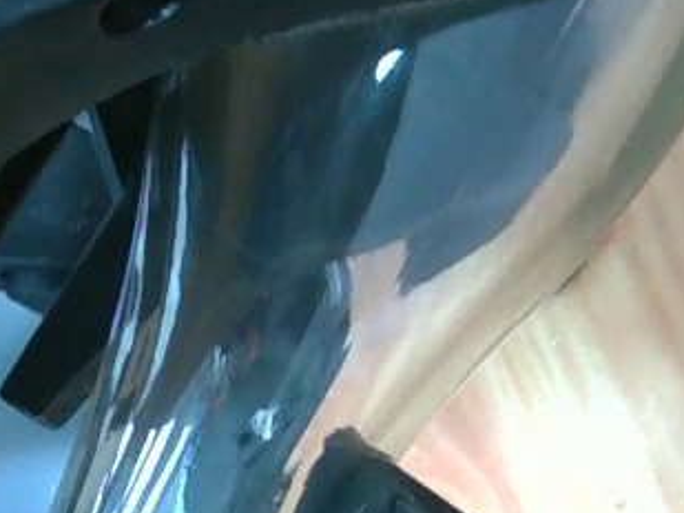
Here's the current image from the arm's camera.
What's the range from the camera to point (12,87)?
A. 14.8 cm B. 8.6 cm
B
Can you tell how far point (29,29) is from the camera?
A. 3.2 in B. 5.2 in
A
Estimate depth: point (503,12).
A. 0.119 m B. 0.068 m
A
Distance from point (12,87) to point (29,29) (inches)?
0.3 in
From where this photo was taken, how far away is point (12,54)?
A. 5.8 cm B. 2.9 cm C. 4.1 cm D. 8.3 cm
D
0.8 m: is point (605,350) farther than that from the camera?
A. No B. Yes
A
